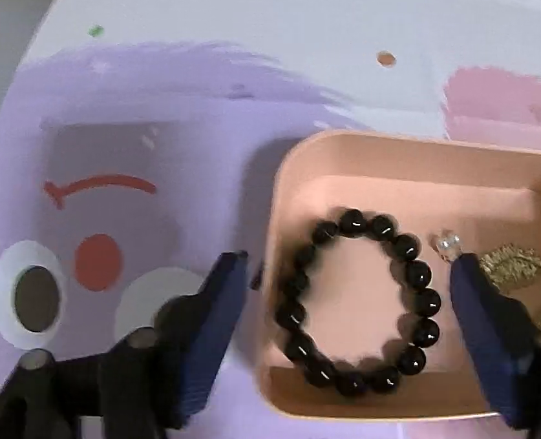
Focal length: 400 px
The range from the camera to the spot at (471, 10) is 26 centimeters.
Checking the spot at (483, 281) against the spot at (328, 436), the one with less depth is the spot at (483, 281).
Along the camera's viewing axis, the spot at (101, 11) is 28 centimeters out.
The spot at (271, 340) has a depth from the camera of 18 centimeters.
